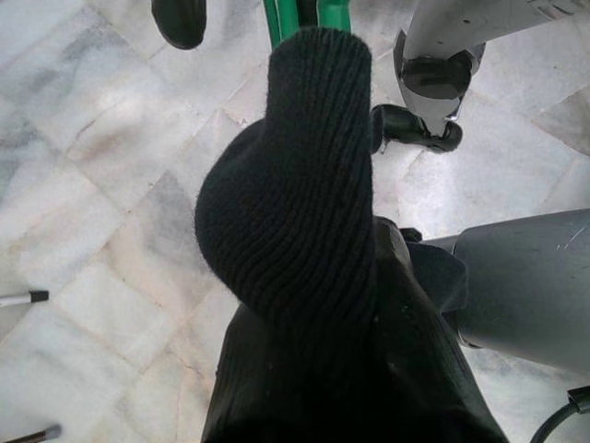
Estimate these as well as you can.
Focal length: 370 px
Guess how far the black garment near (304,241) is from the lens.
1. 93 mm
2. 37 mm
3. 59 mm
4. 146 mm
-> 3
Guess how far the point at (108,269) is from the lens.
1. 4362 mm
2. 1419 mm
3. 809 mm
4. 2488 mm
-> 3
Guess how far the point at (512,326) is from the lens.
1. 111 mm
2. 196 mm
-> 2
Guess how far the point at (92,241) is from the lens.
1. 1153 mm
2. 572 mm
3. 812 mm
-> 3
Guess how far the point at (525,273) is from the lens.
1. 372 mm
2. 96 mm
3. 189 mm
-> 3
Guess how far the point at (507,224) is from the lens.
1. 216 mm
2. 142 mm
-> 1
